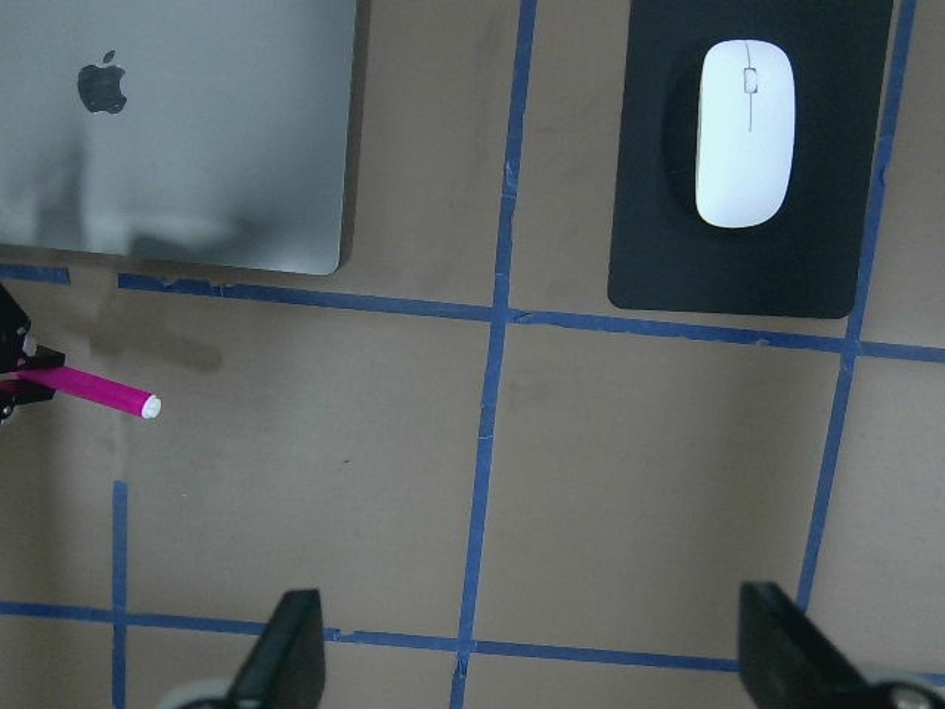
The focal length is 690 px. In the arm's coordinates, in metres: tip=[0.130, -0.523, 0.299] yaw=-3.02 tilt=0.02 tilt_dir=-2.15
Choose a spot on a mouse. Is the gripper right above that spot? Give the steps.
Mouse: at (746, 87)
Going straight down, the gripper lands at: (489, 396)
Error right in the image: about 0.159 m
Error up in the image: about 0.190 m
Image right, in the arm's axes = (cos(yaw), sin(yaw)) = (cos(-3.02), sin(-3.02)) = (-0.993, -0.121)
Image up, in the arm's axes = (-sin(yaw), cos(yaw)) = (0.121, -0.993)
Move = error right * image right + error up * image up = 0.159 * (-0.993, -0.121) + 0.190 * (0.121, -0.993) = (-0.135, -0.208) m
Target = tip + move = (0.130, -0.523) + (-0.135, -0.208) = (-0.005, -0.731) m
Length of the move = sqrt((-0.135)^2 + (-0.208)^2) = 0.248 m
Lined up (within 0.02 m)? 0.248 >= 0.02, so no
